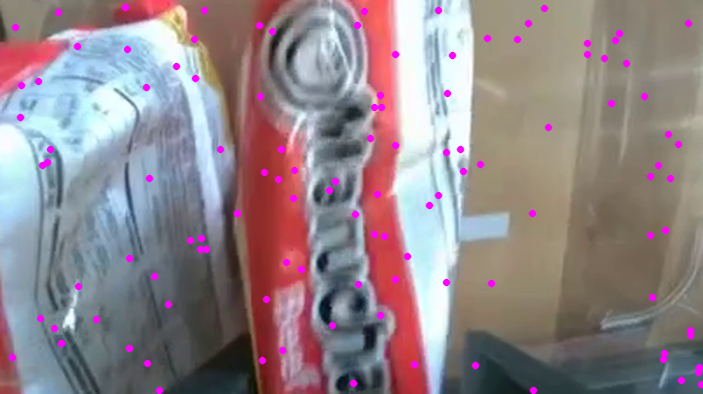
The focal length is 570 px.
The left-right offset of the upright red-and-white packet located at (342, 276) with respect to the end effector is 0.007 m left.
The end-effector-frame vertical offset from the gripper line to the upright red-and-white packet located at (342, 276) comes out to 0.024 m up.
